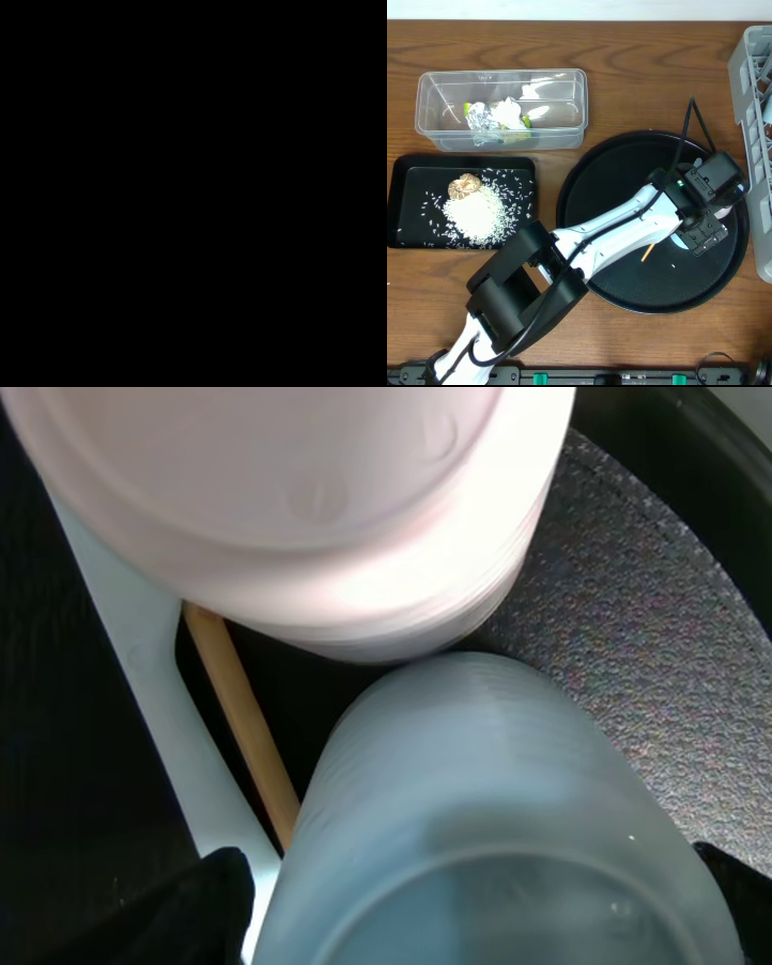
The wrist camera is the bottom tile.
From the end effector fingertips to the pale blue cup near [479, 832] it is 4 centimeters.
